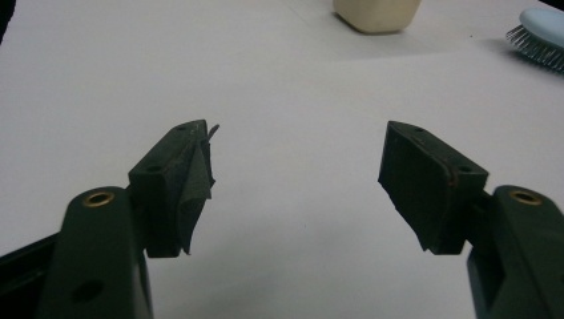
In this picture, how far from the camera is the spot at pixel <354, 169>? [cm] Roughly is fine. 19 centimeters.
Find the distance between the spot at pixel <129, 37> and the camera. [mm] 263 millimeters.
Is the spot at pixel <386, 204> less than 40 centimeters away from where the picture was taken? Yes.
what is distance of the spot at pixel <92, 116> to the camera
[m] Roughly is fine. 0.19 meters.
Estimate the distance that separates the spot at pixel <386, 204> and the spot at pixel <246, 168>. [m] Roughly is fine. 0.09 meters.
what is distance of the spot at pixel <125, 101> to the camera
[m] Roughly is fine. 0.20 meters.
